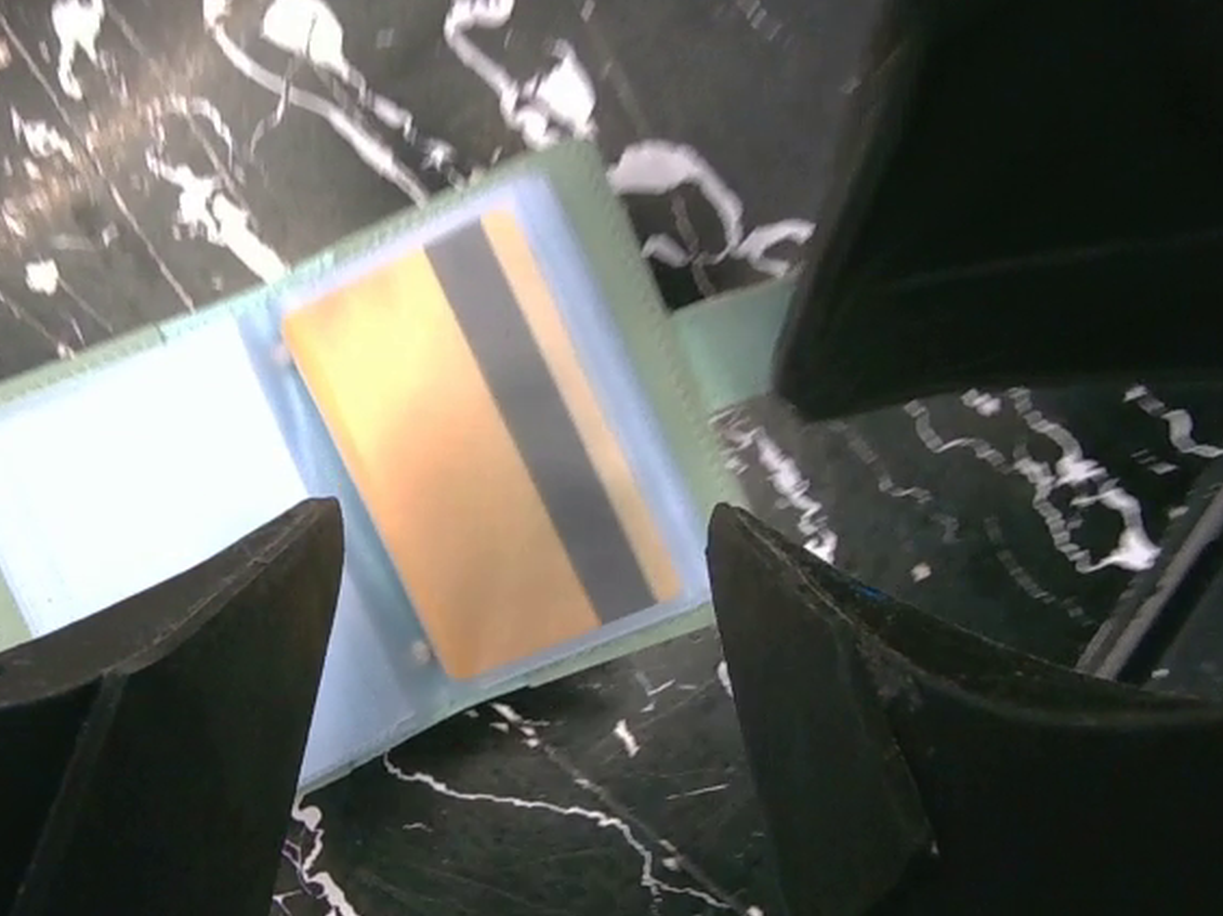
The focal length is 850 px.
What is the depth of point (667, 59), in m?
0.209
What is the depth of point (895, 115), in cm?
9.5
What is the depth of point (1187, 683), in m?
0.232
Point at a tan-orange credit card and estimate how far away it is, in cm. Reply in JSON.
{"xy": [479, 447], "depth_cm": 16.9}
